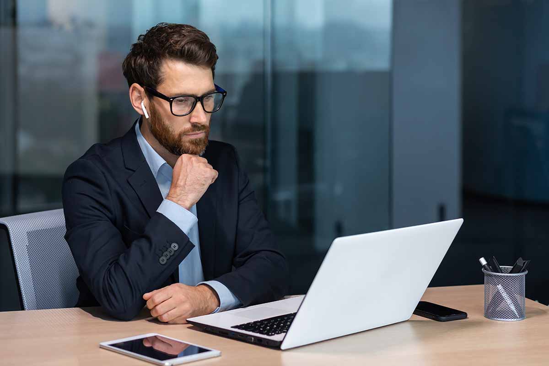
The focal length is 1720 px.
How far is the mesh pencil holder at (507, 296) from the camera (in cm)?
352.6
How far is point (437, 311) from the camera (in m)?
3.55
